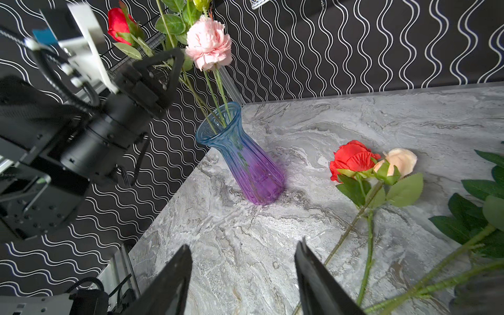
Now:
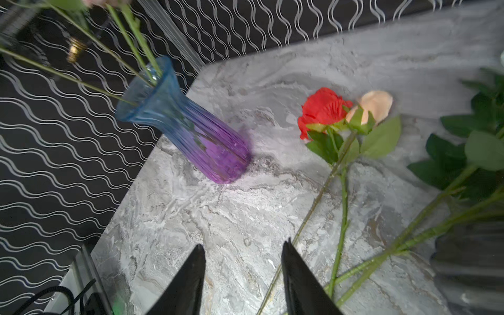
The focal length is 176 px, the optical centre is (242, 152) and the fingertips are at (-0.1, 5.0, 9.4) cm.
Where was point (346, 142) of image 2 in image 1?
[373, 189]
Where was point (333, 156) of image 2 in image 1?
[361, 199]
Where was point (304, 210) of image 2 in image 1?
[332, 244]
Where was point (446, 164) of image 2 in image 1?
[467, 222]
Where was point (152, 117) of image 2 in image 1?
[221, 145]
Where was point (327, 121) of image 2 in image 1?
[356, 168]
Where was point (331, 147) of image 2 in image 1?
[359, 191]
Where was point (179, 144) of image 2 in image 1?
[233, 169]
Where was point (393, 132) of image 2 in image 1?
[417, 186]
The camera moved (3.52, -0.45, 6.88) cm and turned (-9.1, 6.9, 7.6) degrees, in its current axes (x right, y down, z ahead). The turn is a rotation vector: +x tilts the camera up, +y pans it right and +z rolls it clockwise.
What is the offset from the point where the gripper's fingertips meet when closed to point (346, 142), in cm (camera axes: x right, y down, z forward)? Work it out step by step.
Same point in image 1: (373, 189)
Lens distortion: small
Without the rotation = (373, 189) rotated by (9.1, -6.9, -7.6) degrees = (343, 144)
Parallax in x = 343 - 346 = -3 px, too small to triangulate
Estimated depth ~ 26.3 cm
Right of the camera = (x - centre x) * depth / focal length = (346 - 242) * 26.3 / 176 = 15.5 cm
Down from the camera = (y - centre y) * depth / focal length = (142 - 152) * 26.3 / 176 = -1.5 cm
From the fingertips = (right, down, depth) - fingertips = (15.5, -1.5, 26.3) - (-0.1, 5.0, 9.4) = (15.6, -6.5, 16.9) cm
Between the fingers? no
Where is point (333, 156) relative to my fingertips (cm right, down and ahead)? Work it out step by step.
Same point in image 1: (361, 199)
Lens distortion: small
Without the rotation = (361, 199) rotated by (9.1, -6.9, -7.6) degrees = (333, 155)
Parallax in y = 155 - 156 = -1 px, too small to triangulate
Estimated depth ~ 26.6 cm
Right of the camera = (x - centre x) * depth / focal length = (333 - 242) * 26.6 / 176 = 13.8 cm
Down from the camera = (y - centre y) * depth / focal length = (156 - 152) * 26.6 / 176 = 0.6 cm
From the fingertips = (right, down, depth) - fingertips = (13.8, 0.6, 26.6) - (-0.1, 5.0, 9.4) = (13.9, -4.4, 17.2) cm
Between the fingers? no
